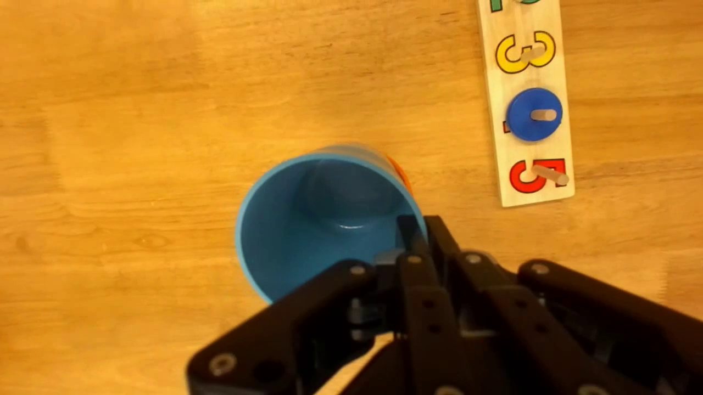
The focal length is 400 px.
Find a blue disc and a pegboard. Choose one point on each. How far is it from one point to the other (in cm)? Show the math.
Blue disc: at (521, 116), depth ≈ 29.8 cm
Pegboard: at (519, 80), depth ≈ 29.9 cm
Offset in the image plane ≈ 2.7 cm
Depth offset = 29.9 − 29.8 = 0.1 cm
Total distance = √(offset in the image plane² + depth offset²) = √(2.7² + 0.1²) = 2.7 cm
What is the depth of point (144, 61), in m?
0.340
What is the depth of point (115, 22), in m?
0.337
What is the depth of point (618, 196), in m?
0.315
